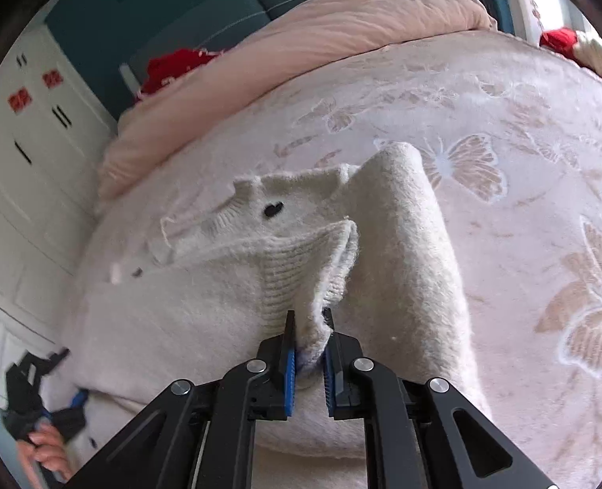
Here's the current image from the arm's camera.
Is the separation between the surface at (165, 331) and the camera under 140 mm? Answer yes or no.

No

quick q: the small cream knitted sweater at (236, 293) under 400 mm from the cam? Answer yes or no.

Yes

Is the surface at (190, 375) more in the foreground than the surface at (360, 381)? Answer yes or no.

No

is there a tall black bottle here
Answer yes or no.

No

